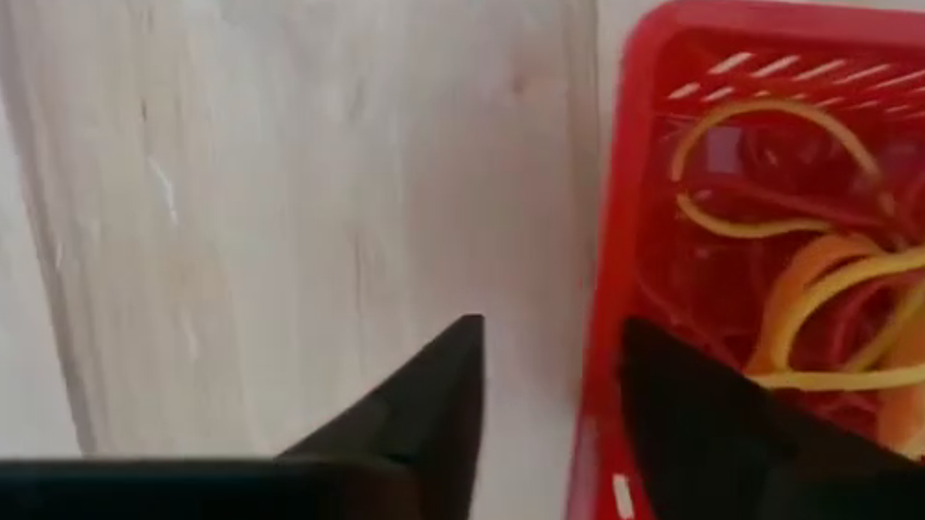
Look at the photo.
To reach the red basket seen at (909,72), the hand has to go right.
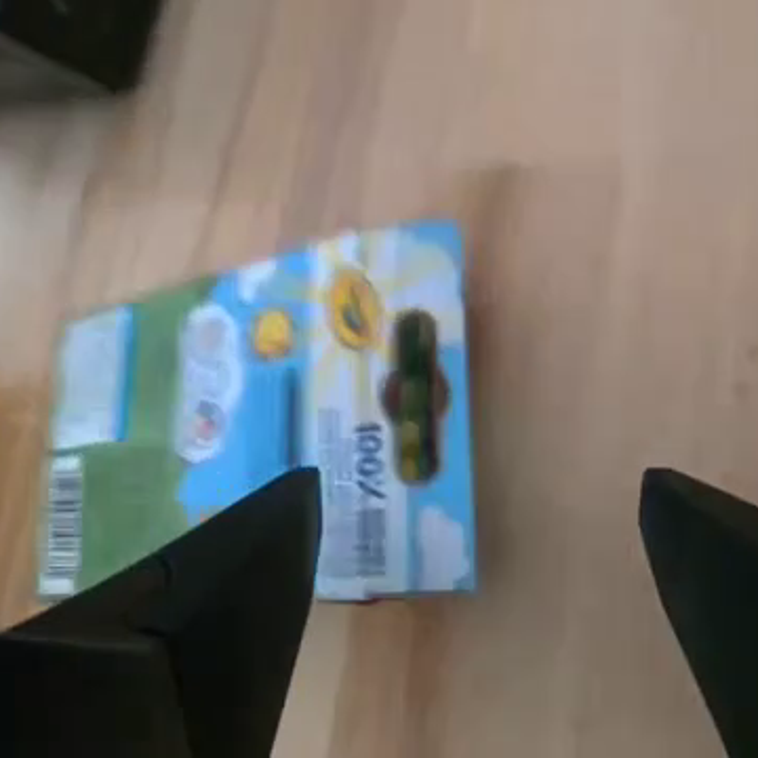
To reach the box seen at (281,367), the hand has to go left.
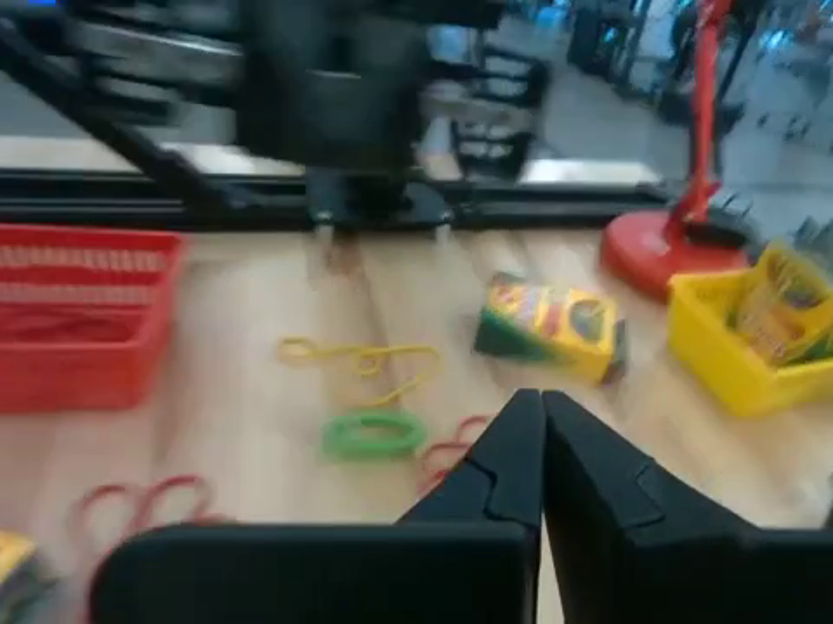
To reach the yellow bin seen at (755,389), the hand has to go right.
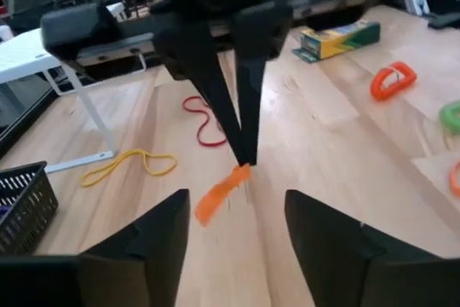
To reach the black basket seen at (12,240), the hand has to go left.
